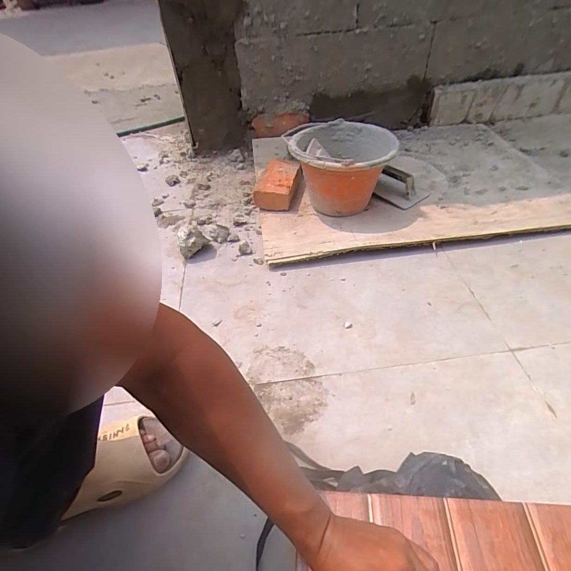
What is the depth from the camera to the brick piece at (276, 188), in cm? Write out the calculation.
Opposite edges: (276, 159), (276, 211)
True size parallel to the image plane ≈ 14.7 cm
Size in pixels = 211 - 159 = 52 px
Focal length ≈ 360 px
Distance from the camera = focal length · true size / size in pixels = 360 · 14.7 / 52 = 101.8 cm
